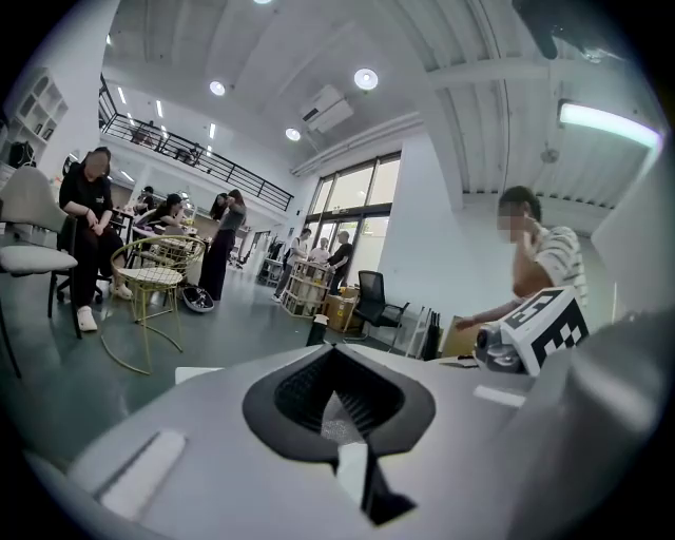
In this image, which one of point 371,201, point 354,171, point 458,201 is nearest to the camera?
point 458,201

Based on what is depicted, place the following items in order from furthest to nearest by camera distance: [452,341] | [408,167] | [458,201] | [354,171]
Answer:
[354,171]
[408,167]
[458,201]
[452,341]

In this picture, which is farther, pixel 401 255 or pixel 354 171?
pixel 354 171

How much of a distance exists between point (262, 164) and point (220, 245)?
193.31 inches

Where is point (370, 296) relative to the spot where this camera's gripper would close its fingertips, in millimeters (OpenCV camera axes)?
(462, 318, 1728)

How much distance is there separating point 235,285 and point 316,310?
1.979 m

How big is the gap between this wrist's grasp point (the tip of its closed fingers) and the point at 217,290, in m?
2.371

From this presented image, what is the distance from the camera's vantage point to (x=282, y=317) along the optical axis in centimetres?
215.4

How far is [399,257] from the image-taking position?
103.83 inches

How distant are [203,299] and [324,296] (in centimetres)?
178.8

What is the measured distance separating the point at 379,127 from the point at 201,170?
17.402 feet

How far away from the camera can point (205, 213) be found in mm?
5189

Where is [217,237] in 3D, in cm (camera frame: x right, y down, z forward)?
(-150.0, -37.0, 183.7)

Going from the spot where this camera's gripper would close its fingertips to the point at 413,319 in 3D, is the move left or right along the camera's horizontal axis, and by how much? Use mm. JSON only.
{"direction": "right", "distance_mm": 1218}

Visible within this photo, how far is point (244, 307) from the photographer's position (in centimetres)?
205.9

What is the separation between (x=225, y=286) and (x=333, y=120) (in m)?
5.097

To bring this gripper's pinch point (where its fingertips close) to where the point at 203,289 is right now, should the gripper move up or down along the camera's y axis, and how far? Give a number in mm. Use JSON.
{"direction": "down", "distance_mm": 222}

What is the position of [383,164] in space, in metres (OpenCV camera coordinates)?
(1.431, -2.791, 3.809)

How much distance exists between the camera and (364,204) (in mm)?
3851

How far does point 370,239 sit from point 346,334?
2.187 meters

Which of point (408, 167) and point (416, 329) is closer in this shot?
point (416, 329)

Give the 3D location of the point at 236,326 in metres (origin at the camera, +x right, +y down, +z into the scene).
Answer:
(-0.960, 0.621, 1.428)

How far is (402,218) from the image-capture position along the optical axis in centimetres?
275.6

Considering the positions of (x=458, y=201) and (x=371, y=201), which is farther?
(x=371, y=201)

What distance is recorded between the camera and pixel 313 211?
545.1cm

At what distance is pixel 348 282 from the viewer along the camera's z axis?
3.651 m

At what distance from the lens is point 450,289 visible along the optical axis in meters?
1.959
